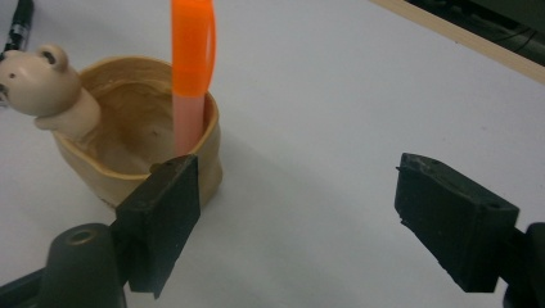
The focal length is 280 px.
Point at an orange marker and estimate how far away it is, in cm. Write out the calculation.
Location: (190, 71)
Edge pixels: (172, 78), (211, 78)
Size in pixels = 211 - 172 = 39 px
Real size ~ 1.6 cm
Depth = focal length * real size / size in pixels = 280 * 1.6 / 39 = 11.5 cm
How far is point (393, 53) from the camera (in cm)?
31.0
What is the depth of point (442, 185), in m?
0.077
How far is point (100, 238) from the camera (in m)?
0.061
